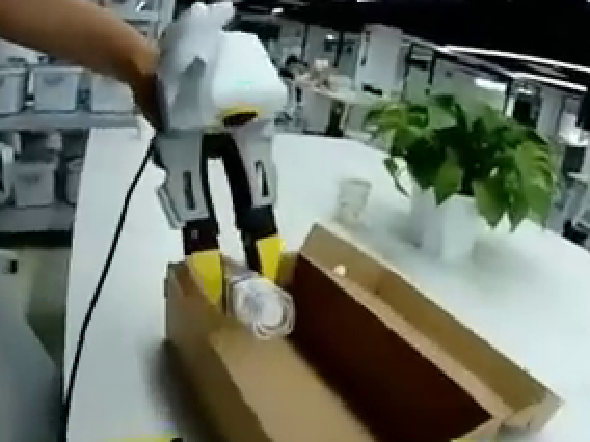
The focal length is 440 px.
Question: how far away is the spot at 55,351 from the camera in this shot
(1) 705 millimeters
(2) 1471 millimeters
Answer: (2)

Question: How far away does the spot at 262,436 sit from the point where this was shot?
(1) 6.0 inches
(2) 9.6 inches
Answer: (2)

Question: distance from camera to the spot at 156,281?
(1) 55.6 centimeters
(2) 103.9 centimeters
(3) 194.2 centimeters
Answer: (1)

